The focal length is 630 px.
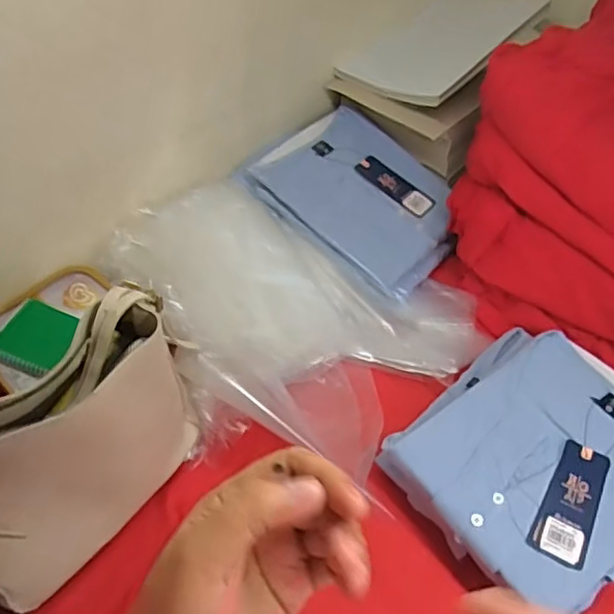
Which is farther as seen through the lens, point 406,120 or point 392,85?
point 392,85

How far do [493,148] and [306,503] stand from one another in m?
0.595

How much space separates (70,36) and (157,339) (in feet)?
1.160

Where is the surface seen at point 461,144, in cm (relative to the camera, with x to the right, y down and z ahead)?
(22.3, -23.5, 91.7)

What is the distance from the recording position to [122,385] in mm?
538

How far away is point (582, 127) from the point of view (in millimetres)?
693

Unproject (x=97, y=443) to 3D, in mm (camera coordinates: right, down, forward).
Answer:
(-175, 115, 532)

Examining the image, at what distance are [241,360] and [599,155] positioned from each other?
0.451 metres

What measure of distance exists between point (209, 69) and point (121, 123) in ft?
0.427

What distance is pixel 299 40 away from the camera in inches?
34.65

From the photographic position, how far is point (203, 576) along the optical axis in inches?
10.65

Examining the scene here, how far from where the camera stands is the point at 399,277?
84.5 cm

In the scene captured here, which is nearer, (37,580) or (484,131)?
(37,580)

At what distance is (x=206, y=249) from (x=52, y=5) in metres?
0.321

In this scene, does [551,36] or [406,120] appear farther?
[406,120]

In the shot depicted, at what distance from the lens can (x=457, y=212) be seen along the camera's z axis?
82.3 cm

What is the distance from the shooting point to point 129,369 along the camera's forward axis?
0.541m

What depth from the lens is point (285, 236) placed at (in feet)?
2.801

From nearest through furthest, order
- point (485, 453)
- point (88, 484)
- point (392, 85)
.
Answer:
1. point (88, 484)
2. point (485, 453)
3. point (392, 85)

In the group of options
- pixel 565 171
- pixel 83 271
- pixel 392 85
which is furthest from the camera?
pixel 392 85

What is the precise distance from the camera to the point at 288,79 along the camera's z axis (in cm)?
90.5

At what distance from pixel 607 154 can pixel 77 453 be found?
1.998 feet

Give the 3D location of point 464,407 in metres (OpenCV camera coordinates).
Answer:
(0.167, 0.107, 0.672)
